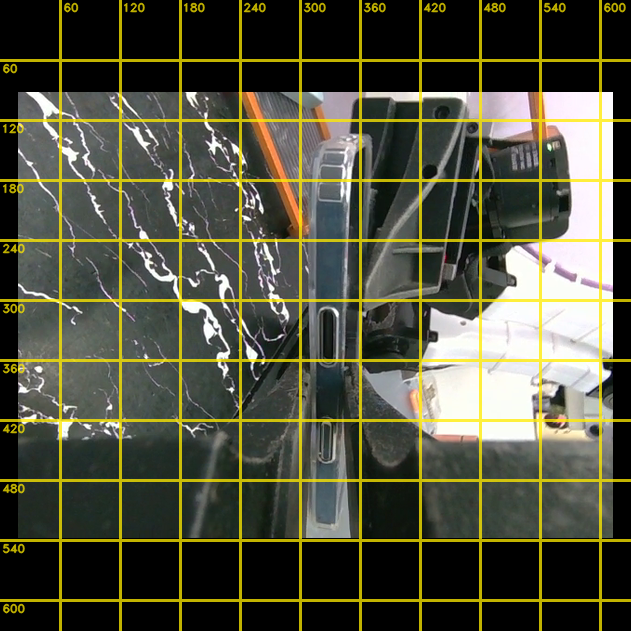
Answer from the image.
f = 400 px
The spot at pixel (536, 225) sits 11 inches from the camera.
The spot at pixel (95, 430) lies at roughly 10 inches from the camera.
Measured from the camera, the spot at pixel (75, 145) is 11 inches away.
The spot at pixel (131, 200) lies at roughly 12 inches from the camera.
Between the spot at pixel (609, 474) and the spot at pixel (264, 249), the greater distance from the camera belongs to the spot at pixel (264, 249).
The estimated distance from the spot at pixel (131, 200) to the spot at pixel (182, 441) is 13 inches.
